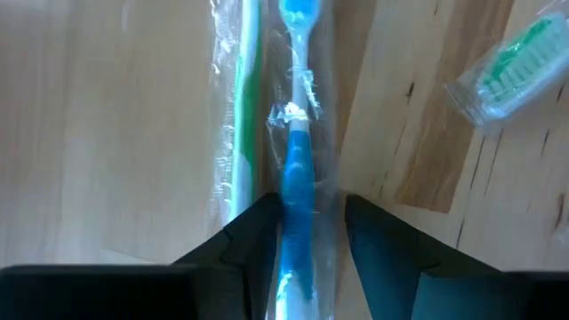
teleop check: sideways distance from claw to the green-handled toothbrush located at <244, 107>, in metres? 0.024m left.
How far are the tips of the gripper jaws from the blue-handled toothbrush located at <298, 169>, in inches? Around 0.8in.
